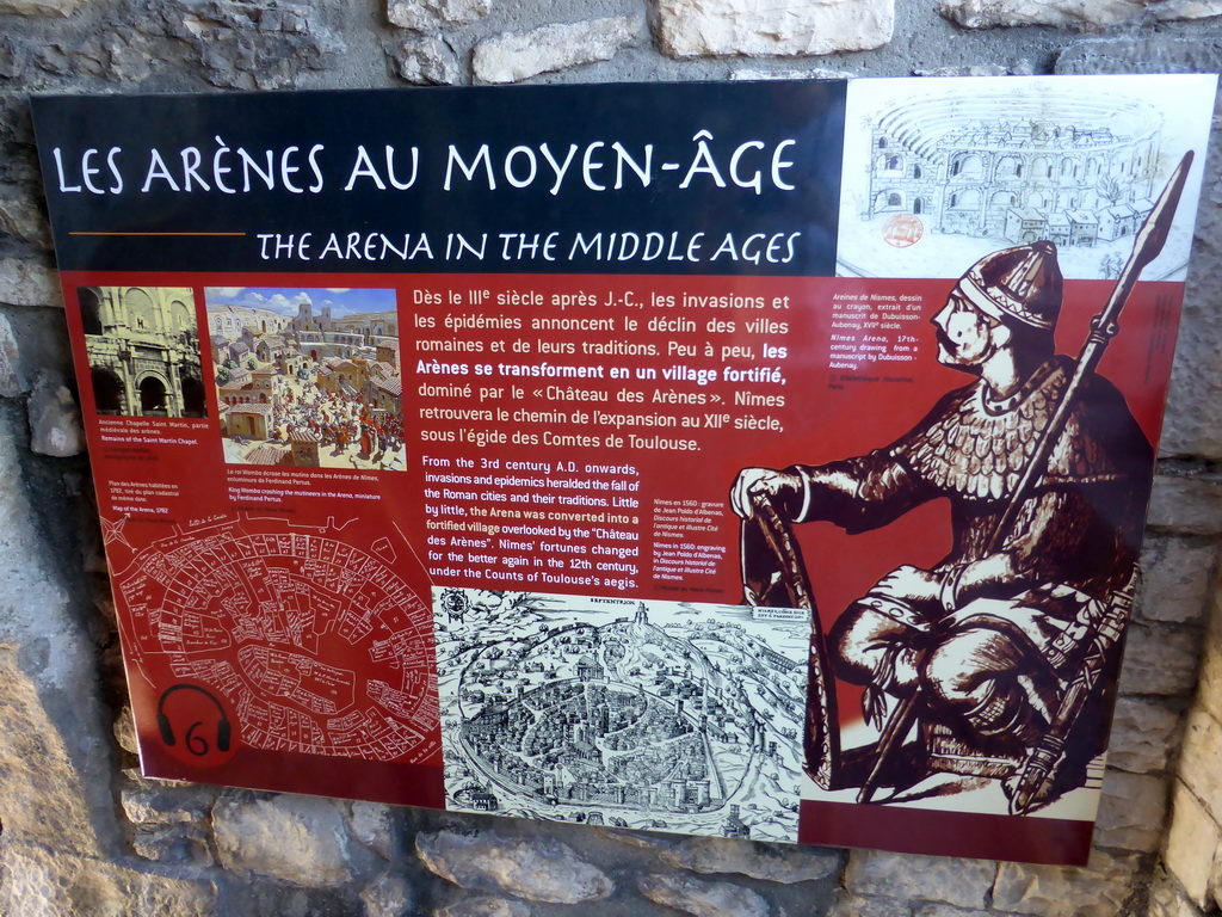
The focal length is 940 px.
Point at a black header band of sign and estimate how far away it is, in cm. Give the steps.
Position in the image: (449, 179)
Edge pixels: (51, 179), (840, 172)
Span in pixels = sqrt((840 - 51)^2 + (179 - 172)^2) = 789 px
Real span ≈ 56.8 cm
Depth = focal length * real span / span in pixels = 940 * 56.8 / 789 = 67.7 cm
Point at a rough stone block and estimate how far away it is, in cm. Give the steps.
Position in the image: (513, 866)
Edge pixels: (415, 847), (613, 887)
Span in pixels = sqrt((613 - 415)^2 + (887 - 847)^2) = 202 px
Real span ≈ 17.5 cm
Depth = focal length * real span / span in pixels = 940 * 17.5 / 202 = 81.4 cm
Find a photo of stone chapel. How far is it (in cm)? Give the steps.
Position in the image: (143, 351)
Edge pixels: (110, 287), (176, 416)
Span in pixels = sqrt((176 - 110)^2 + (416 - 287)^2) = 145 px
Real span ≈ 11.5 cm
Depth = focal length * real span / span in pixels = 940 * 11.5 / 145 = 74.6 cm
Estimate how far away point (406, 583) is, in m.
0.761
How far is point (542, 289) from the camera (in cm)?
68.5
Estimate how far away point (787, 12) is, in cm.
63.1
